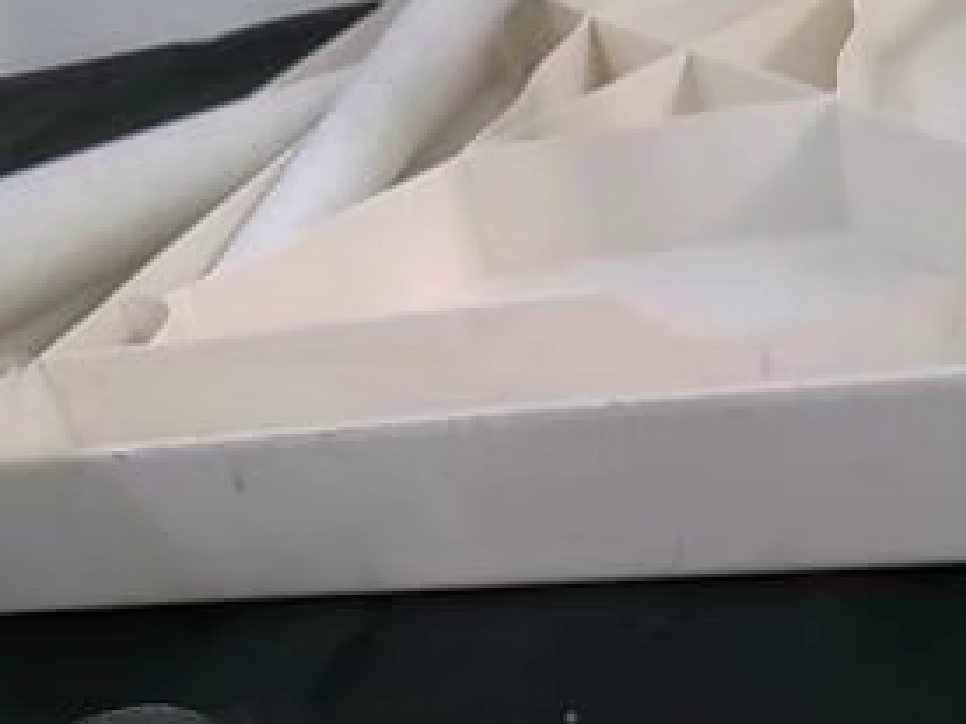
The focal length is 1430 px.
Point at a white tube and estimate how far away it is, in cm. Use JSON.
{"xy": [425, 64], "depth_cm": 43.4}
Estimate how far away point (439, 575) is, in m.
0.235
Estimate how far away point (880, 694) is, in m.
0.202
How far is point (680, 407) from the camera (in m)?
0.206
